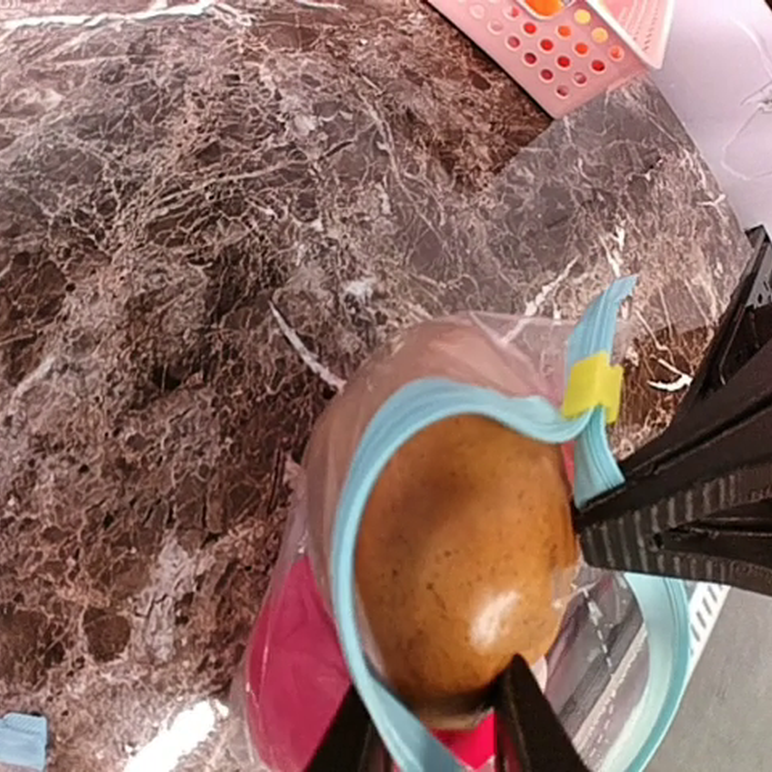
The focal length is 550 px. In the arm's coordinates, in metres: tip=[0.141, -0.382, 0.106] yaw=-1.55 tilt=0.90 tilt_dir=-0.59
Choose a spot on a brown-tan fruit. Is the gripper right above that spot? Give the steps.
Brown-tan fruit: at (465, 547)
Going straight down, the gripper lands at: (444, 680)
Error right in the image ≈ -0.006 m, ignoring height (the point only appears right of the landing spot because of the viewpoint)
Error up in the image ≈ 0.026 m
Image right, in the arm's axes = (cos(yaw), sin(yaw)) = (cos(-1.55), sin(-1.55)) = (0.021, -1.000)
Image up, in the arm's axes = (-sin(yaw), cos(yaw)) = (1.000, 0.021)
Move = error right × image right + error up × image up = -0.006 × (0.021, -1.000) + 0.026 × (1.000, 0.021) = (0.026, 0.007) m
Goal = tip + move = (0.141, -0.382) + (0.026, 0.007) = (0.167, -0.375) m
Distance to move = √(0.026² + 0.007²) = 0.027 m
Lined up (within 0.02 m)? 0.027 ≥ 0.02, so no
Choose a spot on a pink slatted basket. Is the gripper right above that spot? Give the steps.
Pink slatted basket: at (571, 49)
Going straight down, the gripper lands at: (444, 680)
Error right in the image ≈ 0.131 m
Error up in the image ≈ 0.295 m
Image right, in the arm's axes = (cos(yaw), sin(yaw)) = (cos(-1.55), sin(-1.55)) = (0.021, -1.000)
Image up, in the arm's axes = (-sin(yaw), cos(yaw)) = (1.000, 0.021)
Move = error right × image right + error up × image up = 0.131 × (0.021, -1.000) + 0.295 × (1.000, 0.021) = (0.298, -0.125) m
Goal = tip + move = (0.141, -0.382) + (0.298, -0.125) = (0.439, -0.507) m
Distance to move = √(0.298² + (-0.125)²) = 0.323 m
Lined up (within 0.02 m)? 0.323 ≥ 0.02, so no
